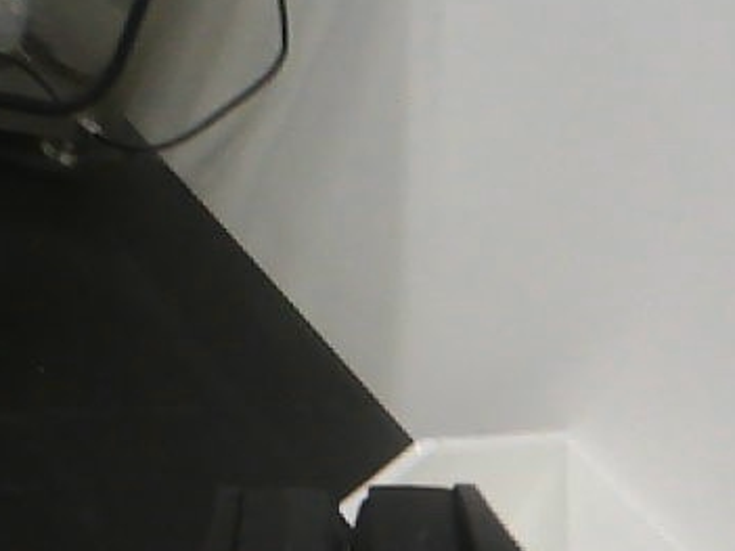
- Which is the far one, the spot at (254,290) or the spot at (627,30)?
- Between the spot at (254,290) and the spot at (627,30), the greater distance from the camera belongs to the spot at (254,290).
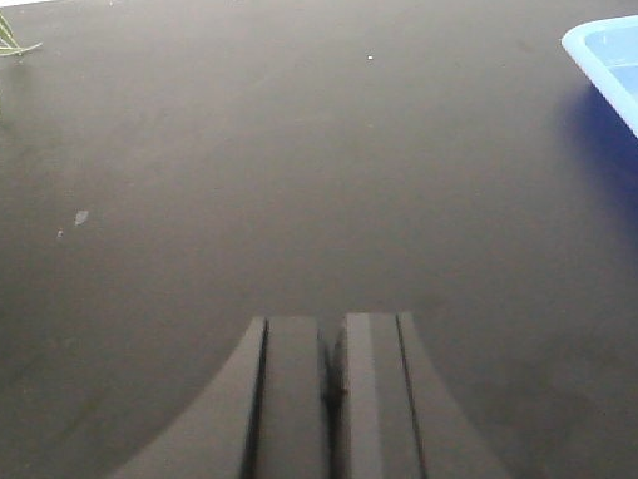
- Which is the far one, the spot at (219,276) or the spot at (337,431)?
- Between the spot at (219,276) and the spot at (337,431), the greater distance from the camera belongs to the spot at (219,276).
